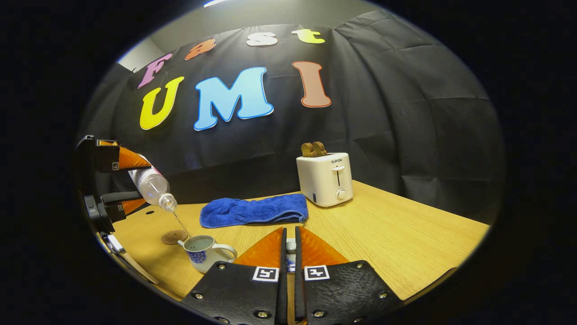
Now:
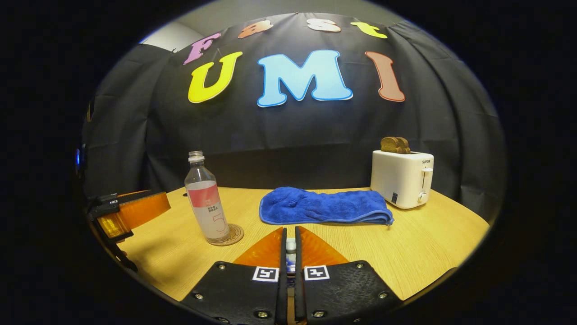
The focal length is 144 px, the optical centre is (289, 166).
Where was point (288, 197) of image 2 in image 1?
[222, 206]
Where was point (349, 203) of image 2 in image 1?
[270, 206]
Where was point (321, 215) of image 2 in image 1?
[245, 217]
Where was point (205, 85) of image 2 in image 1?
[153, 112]
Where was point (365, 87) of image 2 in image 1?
[288, 99]
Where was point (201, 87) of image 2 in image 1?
[150, 114]
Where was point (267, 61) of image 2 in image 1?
[203, 85]
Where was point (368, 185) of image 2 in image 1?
[299, 189]
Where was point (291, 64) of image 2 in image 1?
[222, 86]
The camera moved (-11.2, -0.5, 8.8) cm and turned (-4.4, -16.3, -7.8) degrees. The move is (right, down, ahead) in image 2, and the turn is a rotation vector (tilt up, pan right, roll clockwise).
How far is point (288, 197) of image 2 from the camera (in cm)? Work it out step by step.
In image 1: (222, 206)
Lens distortion: too large to triangulate
Depth by eye ≈ 41.7 cm
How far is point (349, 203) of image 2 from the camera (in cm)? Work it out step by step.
In image 1: (270, 206)
Lens distortion: too large to triangulate
Depth by eye ≈ 35.0 cm
